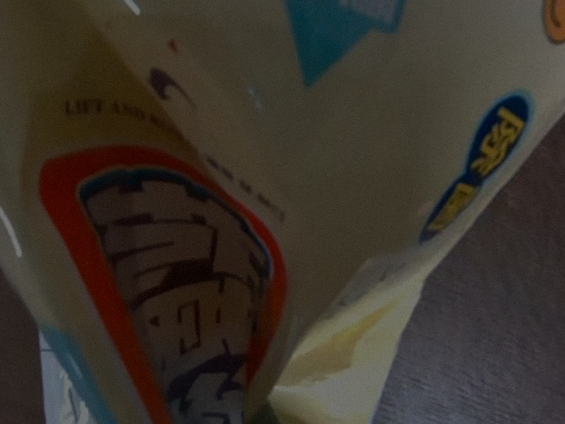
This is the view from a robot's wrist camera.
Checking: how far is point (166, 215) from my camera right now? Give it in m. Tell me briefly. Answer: Looking through the camera, point (166, 215) is about 0.072 meters away.
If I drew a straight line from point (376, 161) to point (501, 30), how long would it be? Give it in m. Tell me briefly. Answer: distance from point (376, 161) to point (501, 30) is roughly 0.035 meters
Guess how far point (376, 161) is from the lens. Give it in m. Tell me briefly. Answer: From the viewpoint of this photo, point (376, 161) is 0.107 meters away.
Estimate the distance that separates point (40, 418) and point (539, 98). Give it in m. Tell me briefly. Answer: distance from point (40, 418) to point (539, 98) is roughly 0.138 meters
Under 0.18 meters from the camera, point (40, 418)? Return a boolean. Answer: True
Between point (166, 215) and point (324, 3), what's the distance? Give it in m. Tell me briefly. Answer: The distance separating point (166, 215) and point (324, 3) is roughly 0.055 meters.
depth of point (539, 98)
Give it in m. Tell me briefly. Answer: Looking through the camera, point (539, 98) is about 0.112 meters away.
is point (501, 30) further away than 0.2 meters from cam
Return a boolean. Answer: False
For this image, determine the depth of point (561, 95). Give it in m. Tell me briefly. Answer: In this image, the depth of point (561, 95) is roughly 0.113 meters.
